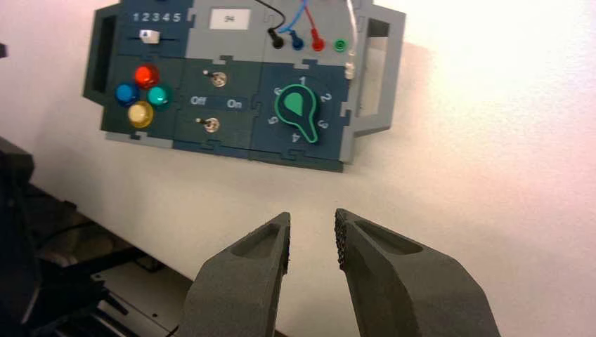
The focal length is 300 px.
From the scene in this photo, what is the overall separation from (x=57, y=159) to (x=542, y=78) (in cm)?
72.2

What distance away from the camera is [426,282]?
73 mm

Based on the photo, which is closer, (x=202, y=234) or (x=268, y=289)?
(x=268, y=289)

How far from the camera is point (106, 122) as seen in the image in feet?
1.267

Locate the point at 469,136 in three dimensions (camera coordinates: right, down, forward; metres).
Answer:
(0.210, -0.037, 0.361)

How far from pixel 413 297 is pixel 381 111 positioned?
0.847 feet

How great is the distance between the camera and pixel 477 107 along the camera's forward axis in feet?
1.181

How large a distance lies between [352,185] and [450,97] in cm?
16.3

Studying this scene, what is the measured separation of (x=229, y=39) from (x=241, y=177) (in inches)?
7.18

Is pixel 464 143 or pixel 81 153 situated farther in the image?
pixel 81 153

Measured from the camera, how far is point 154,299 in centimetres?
58.6

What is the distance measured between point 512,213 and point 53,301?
23.21 inches

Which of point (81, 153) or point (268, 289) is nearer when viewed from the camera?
point (268, 289)

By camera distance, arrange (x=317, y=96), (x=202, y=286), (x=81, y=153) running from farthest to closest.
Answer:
(x=81, y=153) → (x=317, y=96) → (x=202, y=286)

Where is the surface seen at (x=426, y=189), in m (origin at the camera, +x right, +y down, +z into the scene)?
(0.161, 0.029, 0.369)

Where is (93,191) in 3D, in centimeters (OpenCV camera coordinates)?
(-33.3, 4.1, 48.8)

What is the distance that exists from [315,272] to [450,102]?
0.906 feet

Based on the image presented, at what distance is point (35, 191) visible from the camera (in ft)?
1.683

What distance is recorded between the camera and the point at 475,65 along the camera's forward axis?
1.190ft

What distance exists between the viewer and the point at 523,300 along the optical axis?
33.9cm

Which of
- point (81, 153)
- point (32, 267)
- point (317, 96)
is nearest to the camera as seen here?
point (317, 96)

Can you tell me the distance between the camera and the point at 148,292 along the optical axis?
59.7 centimetres

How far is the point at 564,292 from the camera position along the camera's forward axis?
13.01 inches
